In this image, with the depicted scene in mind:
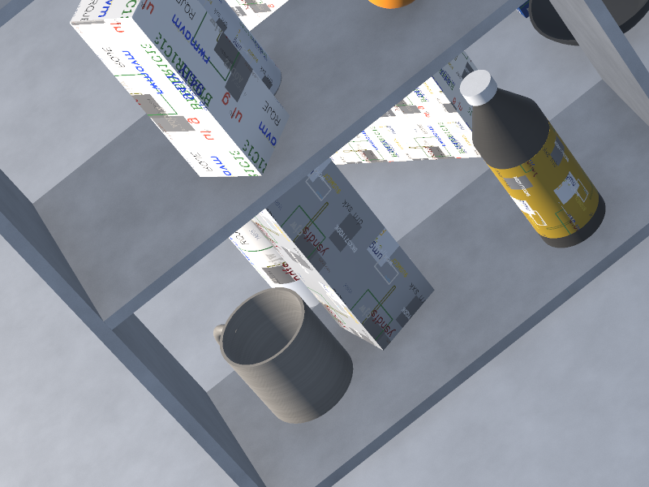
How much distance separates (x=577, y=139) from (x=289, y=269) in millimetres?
296

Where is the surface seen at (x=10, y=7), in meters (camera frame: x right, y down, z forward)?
(-0.237, -0.178, 2.088)

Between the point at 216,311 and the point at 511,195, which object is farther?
the point at 216,311

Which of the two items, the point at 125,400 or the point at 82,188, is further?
the point at 125,400

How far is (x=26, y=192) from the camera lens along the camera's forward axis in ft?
9.769

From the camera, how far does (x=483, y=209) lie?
101.53 inches

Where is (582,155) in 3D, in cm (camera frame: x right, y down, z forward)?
(23.9, -8.2, 255.7)

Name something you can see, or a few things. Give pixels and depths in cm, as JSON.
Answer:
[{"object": "mug", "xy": [285, 355], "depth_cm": 246.4}, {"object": "bottle", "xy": [532, 162], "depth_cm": 241.5}]

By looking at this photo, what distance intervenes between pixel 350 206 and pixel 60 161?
0.616 m

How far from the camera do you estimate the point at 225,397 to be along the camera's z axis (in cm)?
260.0

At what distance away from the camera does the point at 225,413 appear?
258.6 cm

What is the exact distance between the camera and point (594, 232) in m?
2.487

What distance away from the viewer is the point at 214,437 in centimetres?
240.4

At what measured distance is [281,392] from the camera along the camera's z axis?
249.3 cm

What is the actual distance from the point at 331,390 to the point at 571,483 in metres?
0.276

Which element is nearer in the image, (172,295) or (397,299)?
(397,299)

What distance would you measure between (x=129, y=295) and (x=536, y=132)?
393mm

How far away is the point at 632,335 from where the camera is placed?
2.405m
